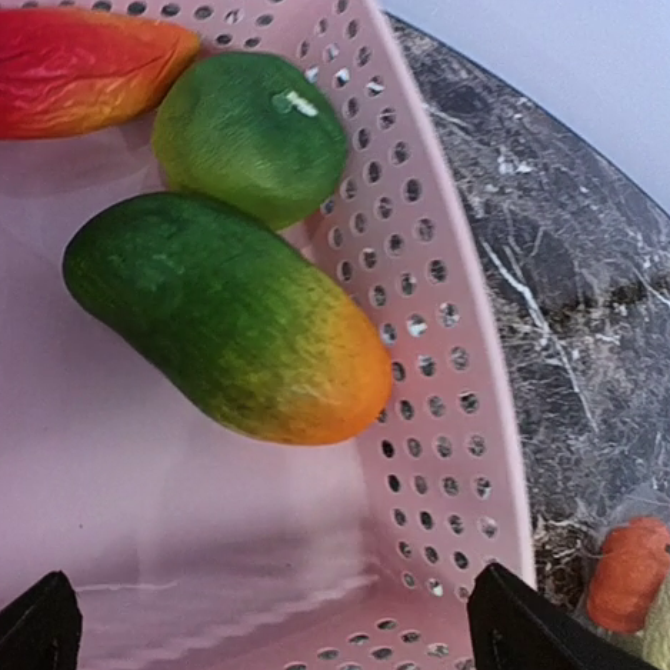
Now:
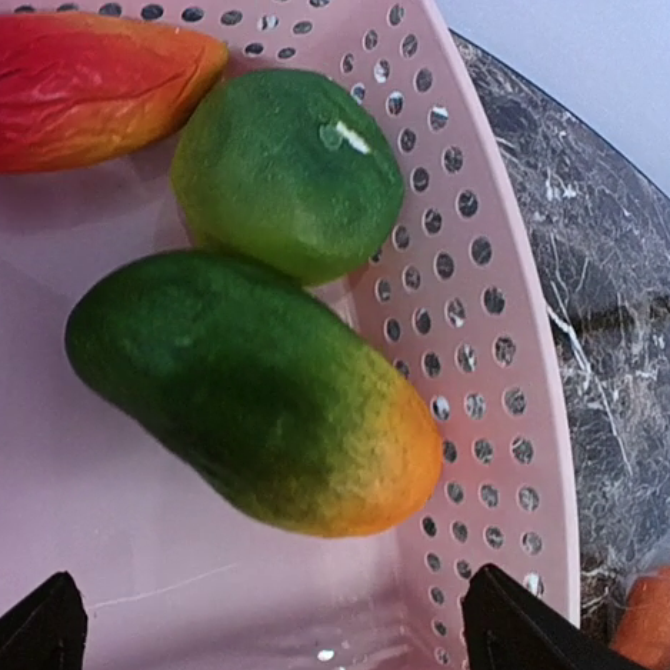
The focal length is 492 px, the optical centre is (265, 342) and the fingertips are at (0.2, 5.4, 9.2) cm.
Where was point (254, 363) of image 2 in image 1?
[217, 273]
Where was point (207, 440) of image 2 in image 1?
[179, 340]
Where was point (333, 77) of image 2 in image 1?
[290, 60]
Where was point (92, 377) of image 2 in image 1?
[84, 293]
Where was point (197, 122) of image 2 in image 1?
[173, 94]
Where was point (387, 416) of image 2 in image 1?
[333, 324]
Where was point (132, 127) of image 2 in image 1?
[119, 100]
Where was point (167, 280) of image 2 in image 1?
[147, 212]
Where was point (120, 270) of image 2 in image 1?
[110, 208]
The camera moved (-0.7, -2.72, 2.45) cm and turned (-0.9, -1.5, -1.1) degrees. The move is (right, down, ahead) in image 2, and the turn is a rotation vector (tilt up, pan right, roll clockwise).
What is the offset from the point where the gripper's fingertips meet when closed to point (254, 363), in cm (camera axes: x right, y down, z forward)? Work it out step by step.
In image 1: (217, 273)
Lens distortion: small
Corrected for the turn = (217, 273) rotated by (0.9, 1.5, 1.1) degrees = (231, 264)
Parallax in y = 264 - 363 = -99 px
Pixels from centre = 264 - 342 = -78 px
Depth = (focal length * move down - pixels from centre * move ahead) / parallax = (492 * (-2.72) - (-78) * 2.45) / (-99) = (-1338.24 - (-191.1)) / (-99) = -1147.14 / (-99) = 11.6 cm
Right of the camera = (x - centre x) * depth / focal length = (254 - 265) * 11.6 / 492 = -0.3 cm
Down from the camera = (y - centre y) * depth / focal length = (363 - 342) * 11.6 / 492 = 0.5 cm
Offset = (right, down, depth) - fingertips = (-0.3, 0.5, 11.6) - (0.2, 5.4, 9.2) = (-0.5, -4.9, 2.4) cm
If I closed now, would that point be between the fingertips? no
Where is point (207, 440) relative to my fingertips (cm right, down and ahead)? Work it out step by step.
In image 1: (179, 340)
Lens distortion: small
Corrected for the turn = (179, 340) rotated by (0.9, 1.5, 1.1) degrees = (192, 331)
Parallax in y = 331 - 440 = -109 px
Pixels from centre = 331 - 342 = -11 px
Depth = (focal length * move down - pixels from centre * move ahead) / parallax = (492 * (-2.72) - (-11) * 2.45) / (-109) = (-1338.24 - (-26.95)) / (-109) = -1311.29 / (-109) = 12.0 cm
Right of the camera = (x - centre x) * depth / focal length = (207 - 265) * 12.0 / 492 = -1.4 cm
Down from the camera = (y - centre y) * depth / focal length = (440 - 342) * 12.0 / 492 = 2.4 cm
Offset = (right, down, depth) - fingertips = (-1.4, 2.4, 12.0) - (0.2, 5.4, 9.2) = (-1.6, -3.0, 2.8) cm
If I closed now, would that point be between the fingertips? no
